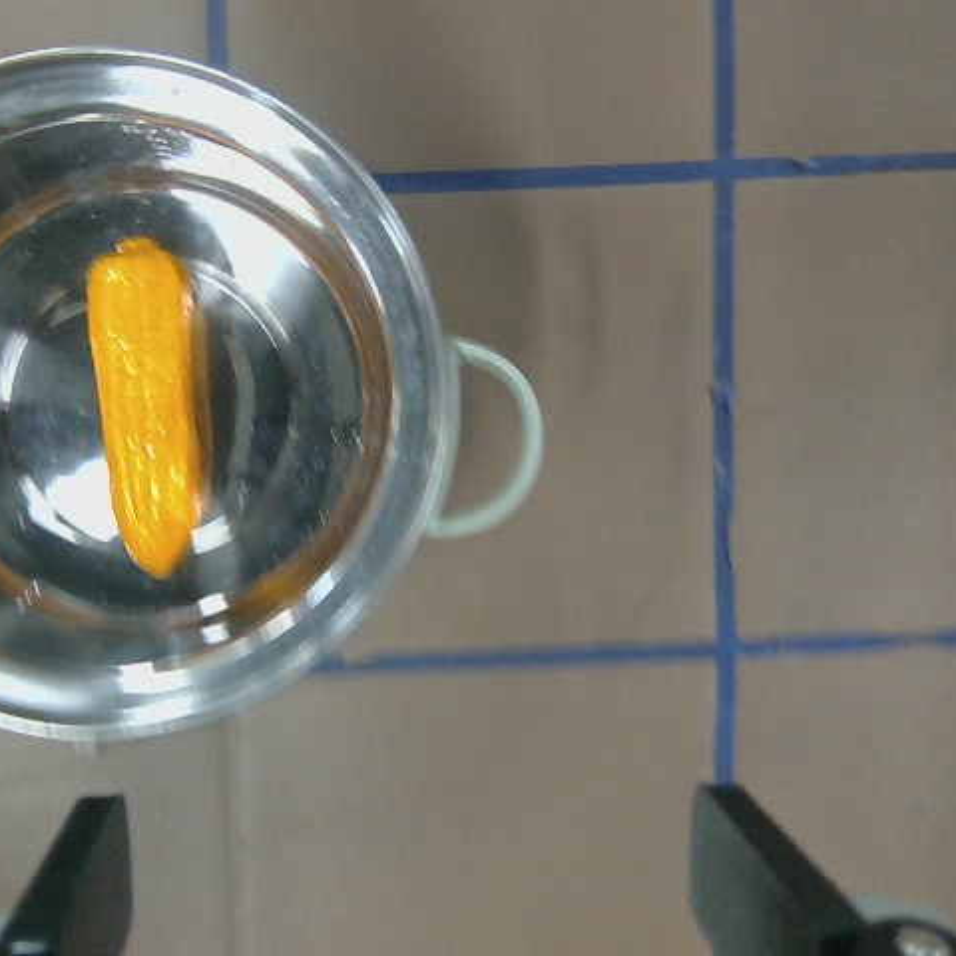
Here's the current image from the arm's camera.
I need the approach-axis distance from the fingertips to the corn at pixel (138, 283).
About 0.212 m.
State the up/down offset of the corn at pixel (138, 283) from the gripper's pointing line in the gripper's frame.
0.115 m up.
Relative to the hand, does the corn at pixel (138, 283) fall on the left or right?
Left.
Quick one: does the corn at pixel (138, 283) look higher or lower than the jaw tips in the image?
Higher.
